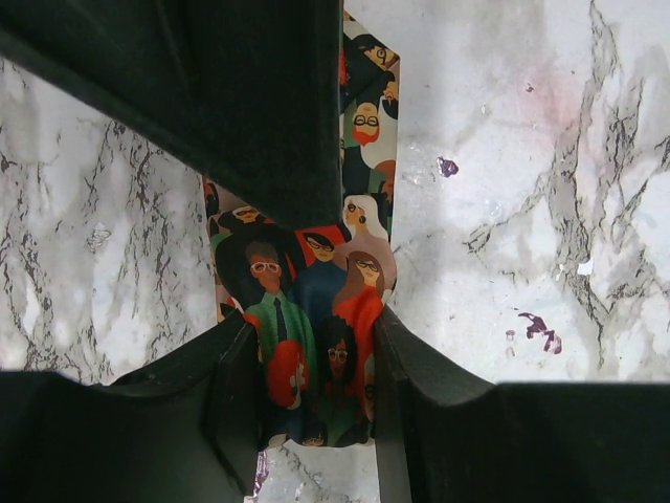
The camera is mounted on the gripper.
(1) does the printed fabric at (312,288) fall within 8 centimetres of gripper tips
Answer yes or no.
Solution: yes
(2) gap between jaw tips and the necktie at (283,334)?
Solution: 40 millimetres
